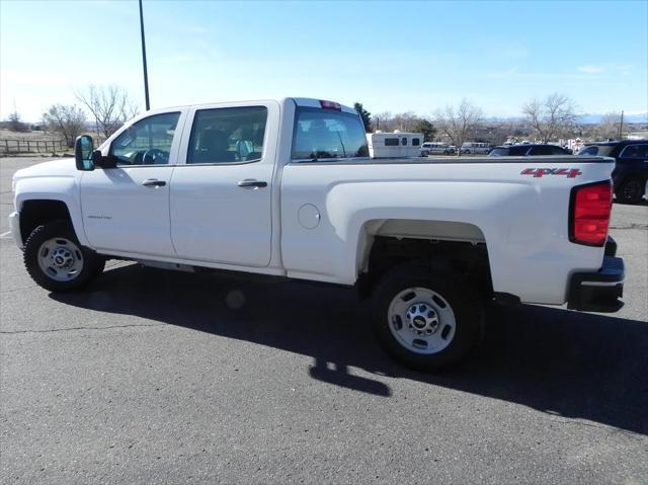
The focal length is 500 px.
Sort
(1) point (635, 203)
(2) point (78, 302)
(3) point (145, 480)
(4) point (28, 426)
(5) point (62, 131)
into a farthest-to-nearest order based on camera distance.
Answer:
(5) point (62, 131)
(1) point (635, 203)
(2) point (78, 302)
(4) point (28, 426)
(3) point (145, 480)

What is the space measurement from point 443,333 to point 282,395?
4.06 feet

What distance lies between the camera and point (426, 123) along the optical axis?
3119cm

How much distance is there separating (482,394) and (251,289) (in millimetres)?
3143

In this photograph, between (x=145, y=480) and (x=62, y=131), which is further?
(x=62, y=131)

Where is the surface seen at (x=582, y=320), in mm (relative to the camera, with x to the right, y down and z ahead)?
(2459, 741, 4797)

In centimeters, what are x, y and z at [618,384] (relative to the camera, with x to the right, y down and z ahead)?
(207, 100, 355)

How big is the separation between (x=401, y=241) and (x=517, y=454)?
170 centimetres

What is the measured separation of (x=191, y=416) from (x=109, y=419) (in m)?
0.50

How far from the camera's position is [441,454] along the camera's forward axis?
110 inches

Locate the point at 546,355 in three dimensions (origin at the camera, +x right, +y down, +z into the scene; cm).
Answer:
(177, 90, 402)

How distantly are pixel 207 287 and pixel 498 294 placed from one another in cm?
361

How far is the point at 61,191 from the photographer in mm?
5168

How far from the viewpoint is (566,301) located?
126 inches

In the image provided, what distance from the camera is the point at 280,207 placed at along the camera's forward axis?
3.98 meters

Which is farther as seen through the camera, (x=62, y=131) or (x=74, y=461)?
(x=62, y=131)

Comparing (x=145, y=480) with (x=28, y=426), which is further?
(x=28, y=426)

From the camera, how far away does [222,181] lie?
4223mm

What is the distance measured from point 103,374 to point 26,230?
2776 mm

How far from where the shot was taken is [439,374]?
369 cm

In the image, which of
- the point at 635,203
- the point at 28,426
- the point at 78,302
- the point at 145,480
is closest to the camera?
the point at 145,480

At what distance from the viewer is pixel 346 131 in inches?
202

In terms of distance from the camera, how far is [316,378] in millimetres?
3682
